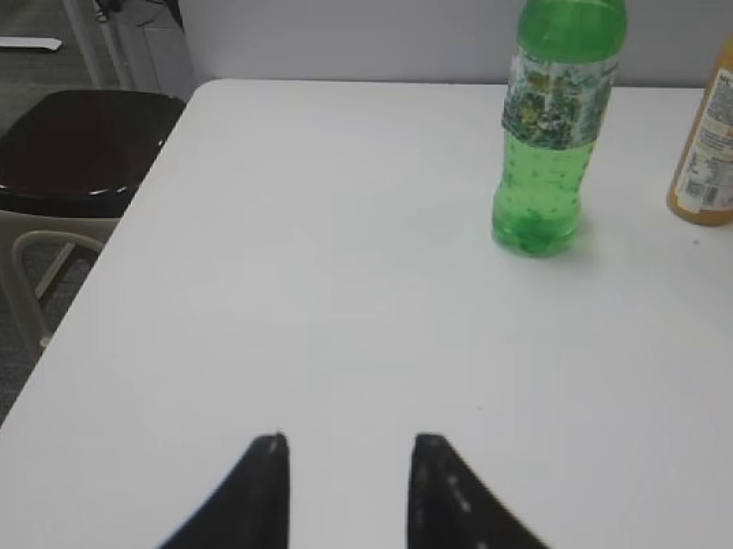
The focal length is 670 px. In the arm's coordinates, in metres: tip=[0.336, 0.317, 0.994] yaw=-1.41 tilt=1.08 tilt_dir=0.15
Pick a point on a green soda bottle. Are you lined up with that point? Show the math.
Green soda bottle: pixel (551, 130)
Spot straight below the gripper: below the picture
Error right in the picture ≈ 0.127 m
Error up in the picture ≈ 0.291 m
Picture right, in the arm's axes = (cos(yaw), sin(yaw)) = (cos(-1.41), sin(-1.41)) = (0.160, -0.987)
Picture up, in the arm's axes = (-sin(yaw), cos(yaw)) = (0.987, 0.160)
Move = error right * picture right + error up * picture up = 0.127 * (0.160, -0.987) + 0.291 * (0.987, 0.160) = (0.308, -0.079) m
New position = tip + move = (0.336, 0.317) + (0.308, -0.079) = (0.644, 0.238) m
Length of the move = sqrt(0.308^2 + (-0.079)^2) = 0.318 m
Lined up (within 0.02 m)? 0.318 >= 0.02, so no
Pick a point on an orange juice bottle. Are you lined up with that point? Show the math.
Orange juice bottle: pixel (724, 130)
Spot straight below the gripper: below the picture
Error right in the picture ≈ 0.251 m
Error up in the picture ≈ 0.322 m
Picture right, in the arm's axes = (cos(yaw), sin(yaw)) = (cos(-1.41), sin(-1.41)) = (0.160, -0.987)
Picture up, in the arm's axes = (-sin(yaw), cos(yaw)) = (0.987, 0.160)
Move = error right * picture right + error up * picture up = 0.251 * (0.160, -0.987) + 0.322 * (0.987, 0.160) = (0.358, -0.196) m
New position = tip + move = (0.336, 0.317) + (0.358, -0.196) = (0.694, 0.121) m
Length of the move = sqrt(0.358^2 + (-0.196)^2) = 0.408 m
Lined up (within 0.02 m)? 0.408 >= 0.02, so no
